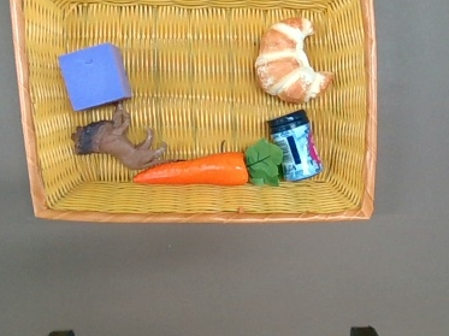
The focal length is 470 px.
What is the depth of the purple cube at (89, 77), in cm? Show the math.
Real size ≈ 6.4 cm
Opposite edges: (66, 84), (123, 68)
Size in the image = √((123 - 66)² + (84 - 68)²) = 59 px
Distance = focal length × real size / size in the image = 470 × 6.4 / 59 = 51.0 cm
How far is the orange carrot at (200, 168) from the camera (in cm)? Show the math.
Real size ≈ 12.0 cm
Opposite edges: (147, 168), (246, 168)
Size in the image = 246 - 147 = 99 px
Distance = focal length × real size / size in the image = 470 × 12.0 / 99 = 57.0 cm
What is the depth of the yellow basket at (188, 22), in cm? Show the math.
Real size ≈ 38.9 cm
Opposite edges: (19, 92), (376, 92)
Size in the image = 376 - 19 = 357 px
Distance = focal length × real size / size in the image = 470 × 38.9 / 357 = 51.2 cm
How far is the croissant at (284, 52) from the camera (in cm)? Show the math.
Real size ≈ 9.3 cm
Opposite edges: (273, 25), (305, 101)
Size in the image = √((305 - 273)² + (101 - 25)²) = 82 px
Distance = focal length × real size / size in the image = 470 × 9.3 / 82 = 53.3 cm
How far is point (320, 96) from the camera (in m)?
0.570
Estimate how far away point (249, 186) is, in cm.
56.9
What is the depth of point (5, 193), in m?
0.577
